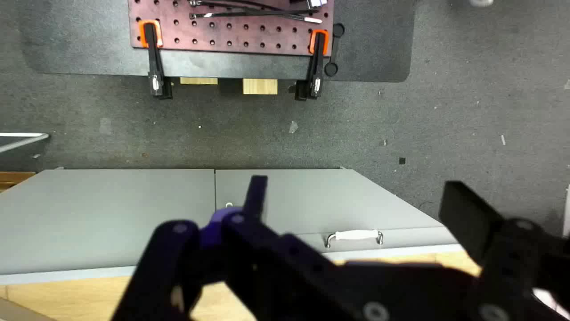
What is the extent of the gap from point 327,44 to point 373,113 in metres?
0.89

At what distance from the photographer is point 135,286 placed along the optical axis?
8.3cm

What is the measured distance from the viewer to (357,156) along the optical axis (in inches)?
50.79

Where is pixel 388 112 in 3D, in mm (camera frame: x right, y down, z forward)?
(393, -189, 1280)

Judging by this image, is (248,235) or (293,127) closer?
(248,235)

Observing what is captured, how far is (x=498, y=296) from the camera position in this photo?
0.07 m

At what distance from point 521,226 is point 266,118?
1.10m

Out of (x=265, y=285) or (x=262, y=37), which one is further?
(x=262, y=37)

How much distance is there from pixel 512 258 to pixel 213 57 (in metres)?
0.38

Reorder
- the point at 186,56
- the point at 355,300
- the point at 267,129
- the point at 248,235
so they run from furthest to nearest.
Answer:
the point at 267,129 → the point at 186,56 → the point at 248,235 → the point at 355,300

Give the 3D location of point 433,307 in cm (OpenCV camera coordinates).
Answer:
(3.6, 3.6, 8.0)

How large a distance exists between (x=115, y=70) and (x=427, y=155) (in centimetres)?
124.2

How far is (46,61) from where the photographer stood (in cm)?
37.6

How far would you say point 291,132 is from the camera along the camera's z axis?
47.98 inches

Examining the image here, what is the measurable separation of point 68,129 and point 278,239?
3.949ft

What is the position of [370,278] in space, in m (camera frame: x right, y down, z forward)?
(0.022, 0.031, 0.086)

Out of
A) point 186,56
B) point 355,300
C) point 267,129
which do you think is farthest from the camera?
point 267,129

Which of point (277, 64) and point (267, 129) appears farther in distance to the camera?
point (267, 129)

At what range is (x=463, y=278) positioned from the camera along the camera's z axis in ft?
0.29

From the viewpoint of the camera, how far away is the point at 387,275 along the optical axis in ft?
0.30

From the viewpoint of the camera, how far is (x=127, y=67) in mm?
392

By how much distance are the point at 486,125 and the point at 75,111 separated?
5.108 feet

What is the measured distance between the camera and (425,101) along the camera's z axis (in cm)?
130.3
